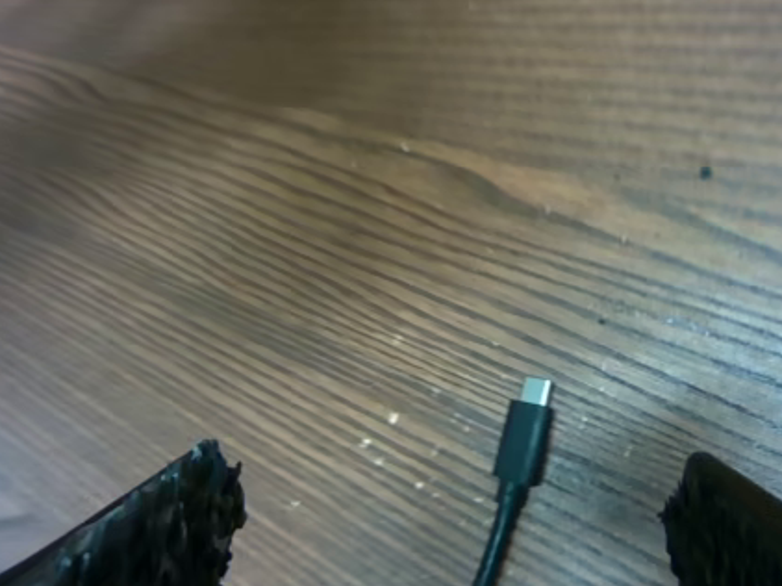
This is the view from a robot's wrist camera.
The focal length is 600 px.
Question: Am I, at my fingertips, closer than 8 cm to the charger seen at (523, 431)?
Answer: yes

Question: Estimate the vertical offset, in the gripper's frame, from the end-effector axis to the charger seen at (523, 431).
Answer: down by 3.4 cm

